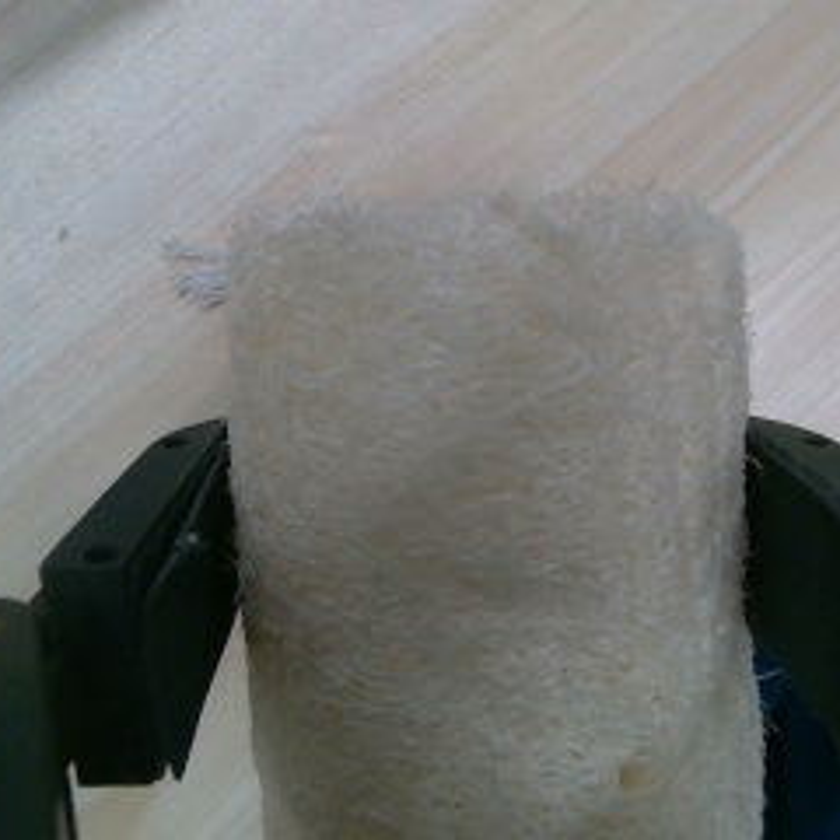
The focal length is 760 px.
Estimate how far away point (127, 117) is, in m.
0.133
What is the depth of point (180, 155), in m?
0.136
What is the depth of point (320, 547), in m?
0.079
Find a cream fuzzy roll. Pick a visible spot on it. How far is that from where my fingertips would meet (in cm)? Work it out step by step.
Where the fingertips would meet: pixel (478, 470), depth ≈ 11.4 cm
Cream fuzzy roll: pixel (484, 526), depth ≈ 7.6 cm
Ahead = object depth − fingertip depth = 7.6 − 11.4 = -3.8 cm
Right of the fingertips ≈ -0.2 cm
Down from the fingertips ≈ 0.3 cm
Straight-line distance = √(ahead² + right² + down²) = √((-3.8)² + (-0.2)² + 0.3²) = 3.8 cm
